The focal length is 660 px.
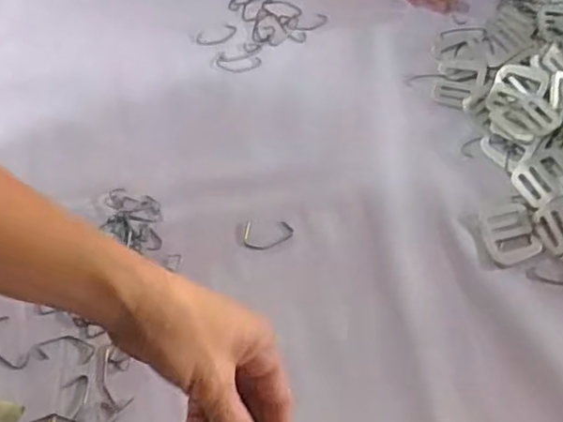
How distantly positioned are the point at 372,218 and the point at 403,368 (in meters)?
0.115

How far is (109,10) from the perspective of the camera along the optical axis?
0.602m

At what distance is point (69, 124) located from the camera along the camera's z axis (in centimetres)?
53.7

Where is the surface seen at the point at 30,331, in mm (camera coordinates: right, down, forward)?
(-170, 81, 445)

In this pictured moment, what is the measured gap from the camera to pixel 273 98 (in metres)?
0.559

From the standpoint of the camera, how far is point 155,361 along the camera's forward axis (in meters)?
0.326

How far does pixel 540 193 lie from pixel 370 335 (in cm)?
18.1

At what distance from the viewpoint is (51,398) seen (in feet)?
1.400

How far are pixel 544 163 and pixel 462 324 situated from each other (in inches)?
6.18

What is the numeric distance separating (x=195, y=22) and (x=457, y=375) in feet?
1.220

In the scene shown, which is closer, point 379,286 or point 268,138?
point 379,286

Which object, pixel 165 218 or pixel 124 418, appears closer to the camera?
pixel 124 418

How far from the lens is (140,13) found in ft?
1.972

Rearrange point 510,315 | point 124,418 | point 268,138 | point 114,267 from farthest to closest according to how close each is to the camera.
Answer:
point 268,138
point 510,315
point 124,418
point 114,267

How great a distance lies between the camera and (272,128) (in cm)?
54.3

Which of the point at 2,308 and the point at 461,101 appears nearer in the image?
the point at 2,308

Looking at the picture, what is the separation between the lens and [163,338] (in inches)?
12.64

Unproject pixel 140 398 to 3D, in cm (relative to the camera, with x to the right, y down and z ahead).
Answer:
(-9.1, 12.0, 42.5)

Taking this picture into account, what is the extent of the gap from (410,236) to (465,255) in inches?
1.66

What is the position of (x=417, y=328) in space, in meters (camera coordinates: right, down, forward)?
(0.094, 0.082, 0.463)

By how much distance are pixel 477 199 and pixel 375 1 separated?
232 mm

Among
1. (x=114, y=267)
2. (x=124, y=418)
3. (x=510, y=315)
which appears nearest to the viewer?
(x=114, y=267)

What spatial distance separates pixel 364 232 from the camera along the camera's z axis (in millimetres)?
499
